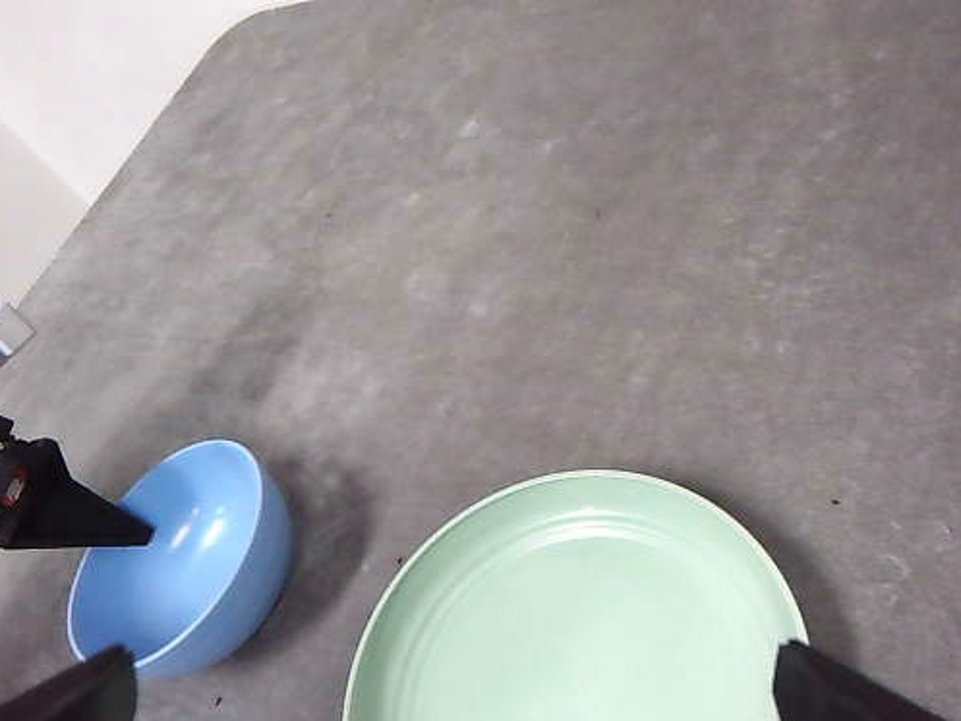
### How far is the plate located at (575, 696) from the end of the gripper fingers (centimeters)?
roughly 25.9 centimeters

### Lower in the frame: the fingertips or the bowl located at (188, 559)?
the fingertips

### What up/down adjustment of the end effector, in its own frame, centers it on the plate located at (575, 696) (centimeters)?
down: 15.3 centimeters

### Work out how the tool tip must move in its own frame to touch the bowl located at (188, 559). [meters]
left: 0.154 meters / down: 0.164 meters / forward: 0.347 meters

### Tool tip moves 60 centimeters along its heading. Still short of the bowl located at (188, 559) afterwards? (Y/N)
N

